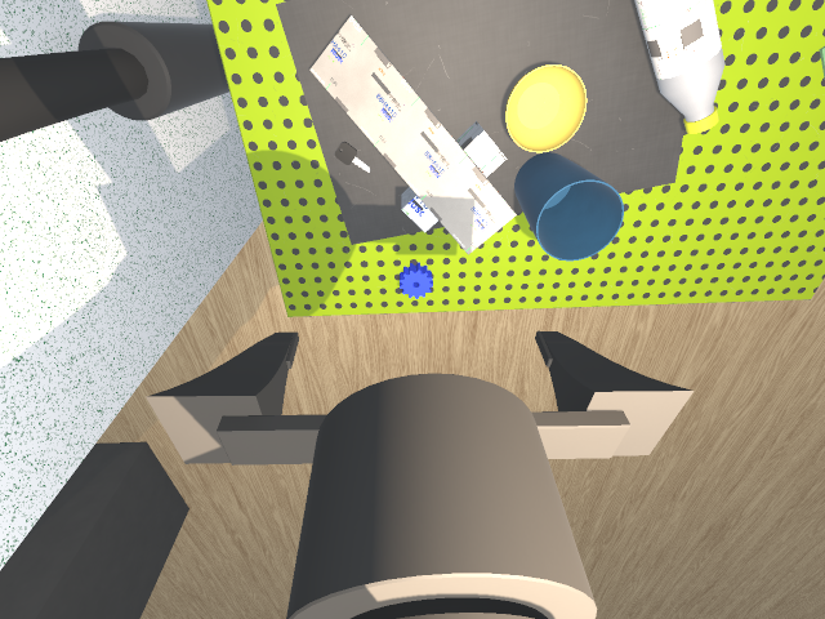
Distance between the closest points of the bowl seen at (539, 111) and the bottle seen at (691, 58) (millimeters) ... 68
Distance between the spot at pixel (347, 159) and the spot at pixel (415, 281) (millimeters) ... 182
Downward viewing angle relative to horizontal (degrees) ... 55
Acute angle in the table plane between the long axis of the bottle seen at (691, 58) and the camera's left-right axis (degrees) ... 56
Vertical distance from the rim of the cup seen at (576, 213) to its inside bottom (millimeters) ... 127
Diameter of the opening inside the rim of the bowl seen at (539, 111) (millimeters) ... 83
